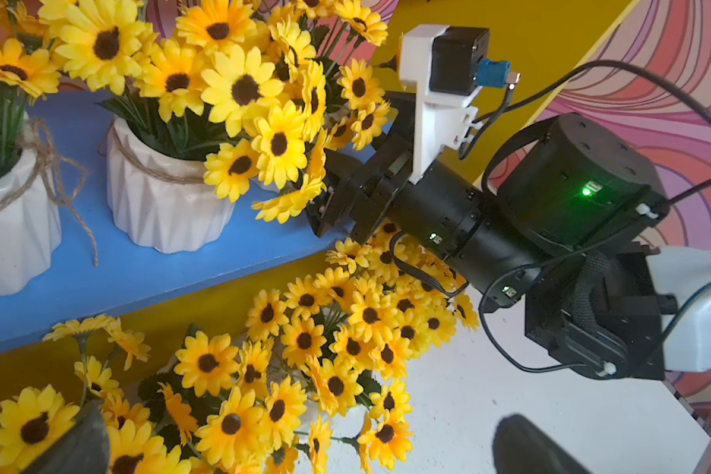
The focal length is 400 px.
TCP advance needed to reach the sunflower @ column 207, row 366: 11.4 cm
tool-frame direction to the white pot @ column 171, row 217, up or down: Down
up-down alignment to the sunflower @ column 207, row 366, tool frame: Down 10.1 cm
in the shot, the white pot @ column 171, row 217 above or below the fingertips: Above
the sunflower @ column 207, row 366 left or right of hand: Left
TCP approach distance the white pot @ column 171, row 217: 16.4 cm
